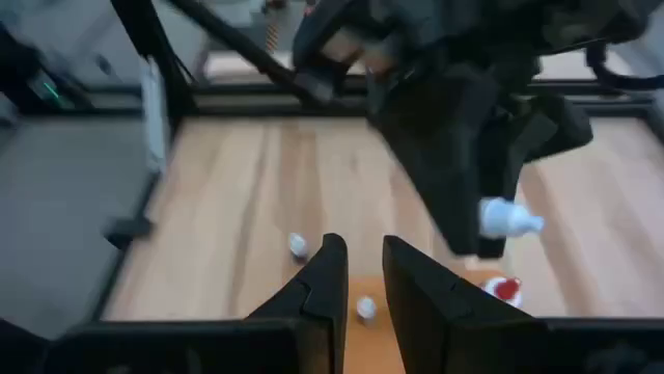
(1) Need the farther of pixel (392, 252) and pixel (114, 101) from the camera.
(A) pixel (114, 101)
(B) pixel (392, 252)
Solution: (A) pixel (114, 101)
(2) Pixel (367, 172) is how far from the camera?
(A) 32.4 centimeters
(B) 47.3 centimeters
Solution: (B) 47.3 centimeters
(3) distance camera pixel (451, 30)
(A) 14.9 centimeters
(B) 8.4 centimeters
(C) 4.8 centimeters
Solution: (A) 14.9 centimeters
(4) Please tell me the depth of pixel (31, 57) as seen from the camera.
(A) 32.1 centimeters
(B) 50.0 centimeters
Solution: (B) 50.0 centimeters
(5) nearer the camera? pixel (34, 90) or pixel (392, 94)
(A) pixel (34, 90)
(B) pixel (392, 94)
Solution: (B) pixel (392, 94)
